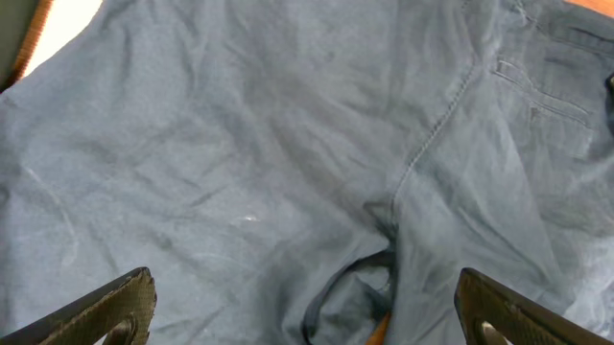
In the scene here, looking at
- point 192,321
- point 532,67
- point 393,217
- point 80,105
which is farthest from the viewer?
point 532,67

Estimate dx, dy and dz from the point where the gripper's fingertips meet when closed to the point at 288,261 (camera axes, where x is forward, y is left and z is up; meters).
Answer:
(0.137, 0.014, -0.032)

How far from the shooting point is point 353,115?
0.242m

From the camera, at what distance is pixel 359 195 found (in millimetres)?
247

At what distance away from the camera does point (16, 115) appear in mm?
178

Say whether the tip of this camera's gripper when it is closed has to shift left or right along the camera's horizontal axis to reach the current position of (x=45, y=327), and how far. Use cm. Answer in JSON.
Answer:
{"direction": "left", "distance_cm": 5.0}

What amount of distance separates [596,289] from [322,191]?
13.59 inches

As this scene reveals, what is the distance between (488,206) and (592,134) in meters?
0.156

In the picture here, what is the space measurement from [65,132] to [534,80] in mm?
388

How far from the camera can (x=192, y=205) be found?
209 millimetres

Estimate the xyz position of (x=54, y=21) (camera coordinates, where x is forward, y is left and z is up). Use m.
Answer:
(0.181, 0.149, 0.089)

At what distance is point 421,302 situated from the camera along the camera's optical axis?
10.65 inches

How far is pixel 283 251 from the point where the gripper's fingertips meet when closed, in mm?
138

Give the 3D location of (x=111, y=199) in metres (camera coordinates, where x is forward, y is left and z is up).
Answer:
(0.195, 0.123, -0.017)

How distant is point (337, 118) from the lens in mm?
238

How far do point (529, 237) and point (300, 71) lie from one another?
27.6cm

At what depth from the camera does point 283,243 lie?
230 mm

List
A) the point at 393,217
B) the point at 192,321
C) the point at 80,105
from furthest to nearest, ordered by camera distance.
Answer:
the point at 393,217 → the point at 192,321 → the point at 80,105

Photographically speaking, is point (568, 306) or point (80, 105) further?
point (568, 306)

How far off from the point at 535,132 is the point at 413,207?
156 millimetres

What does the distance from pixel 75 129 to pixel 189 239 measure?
0.096 m

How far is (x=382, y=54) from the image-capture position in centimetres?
24.7

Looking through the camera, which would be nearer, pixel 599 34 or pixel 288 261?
pixel 288 261

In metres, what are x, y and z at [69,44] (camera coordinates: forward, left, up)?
(0.184, 0.142, 0.077)

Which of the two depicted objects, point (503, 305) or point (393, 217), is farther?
point (393, 217)

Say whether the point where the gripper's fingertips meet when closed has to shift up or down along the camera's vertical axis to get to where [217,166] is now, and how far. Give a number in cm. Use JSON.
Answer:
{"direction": "up", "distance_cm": 3.8}

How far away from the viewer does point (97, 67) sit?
0.618ft
